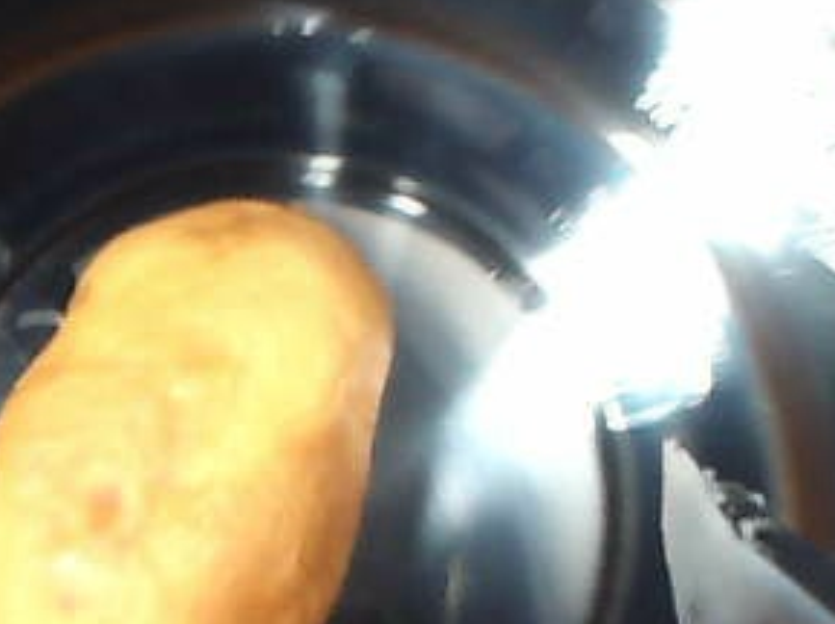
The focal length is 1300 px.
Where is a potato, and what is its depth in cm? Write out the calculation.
Position in the image: (174, 478)
Edge pixels: (6, 401), (344, 571)
Span in the image = √((344 - 6)² + (571 - 401)²) = 378 px
Real span ≈ 5.7 cm
Distance = focal length · real span / span in the image = 1300 · 5.7 / 378 = 19.6 cm
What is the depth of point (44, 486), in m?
0.184
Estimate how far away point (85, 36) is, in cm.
23.4
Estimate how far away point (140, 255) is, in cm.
20.2
